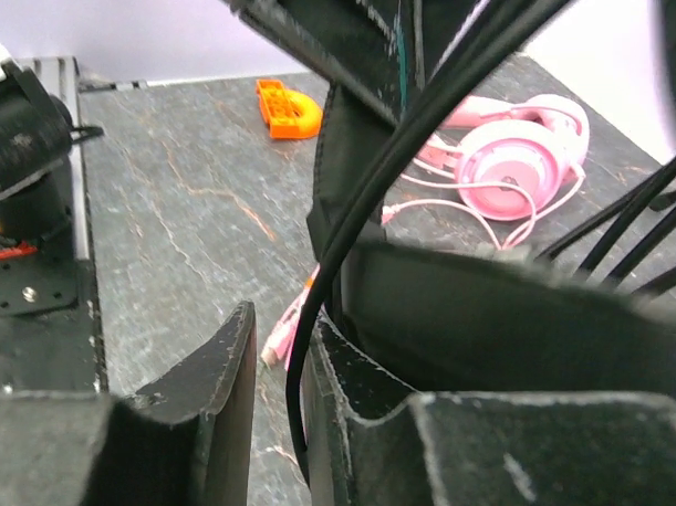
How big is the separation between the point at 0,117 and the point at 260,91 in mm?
335

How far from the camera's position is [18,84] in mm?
315

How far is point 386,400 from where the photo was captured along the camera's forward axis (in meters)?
0.076

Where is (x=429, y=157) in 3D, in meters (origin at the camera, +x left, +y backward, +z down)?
(-0.096, -0.525, -0.102)

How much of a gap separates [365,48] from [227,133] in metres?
0.416

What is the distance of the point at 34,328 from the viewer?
353mm

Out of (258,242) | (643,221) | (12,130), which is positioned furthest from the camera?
(643,221)

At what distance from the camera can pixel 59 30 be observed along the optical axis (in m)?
0.579

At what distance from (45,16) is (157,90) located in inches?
6.48

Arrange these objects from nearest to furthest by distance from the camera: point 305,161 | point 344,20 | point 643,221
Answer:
point 344,20 → point 305,161 → point 643,221

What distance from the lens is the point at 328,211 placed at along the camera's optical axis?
170 millimetres

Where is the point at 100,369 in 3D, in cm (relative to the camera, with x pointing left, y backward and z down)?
(18.2, -34.7, 9.0)

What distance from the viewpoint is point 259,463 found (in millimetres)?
328

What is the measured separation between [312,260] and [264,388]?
0.453 feet

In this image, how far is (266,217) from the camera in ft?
1.578

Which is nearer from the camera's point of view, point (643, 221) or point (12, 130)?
point (12, 130)

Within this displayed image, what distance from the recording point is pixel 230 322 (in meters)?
0.120

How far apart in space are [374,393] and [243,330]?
0.044 m

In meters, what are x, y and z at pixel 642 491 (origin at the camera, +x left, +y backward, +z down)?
(-0.019, -0.032, 0.015)

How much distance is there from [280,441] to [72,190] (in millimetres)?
320

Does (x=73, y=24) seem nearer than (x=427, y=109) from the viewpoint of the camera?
No

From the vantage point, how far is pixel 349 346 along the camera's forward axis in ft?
0.344

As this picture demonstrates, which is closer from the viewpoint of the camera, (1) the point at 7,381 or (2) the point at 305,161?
(1) the point at 7,381
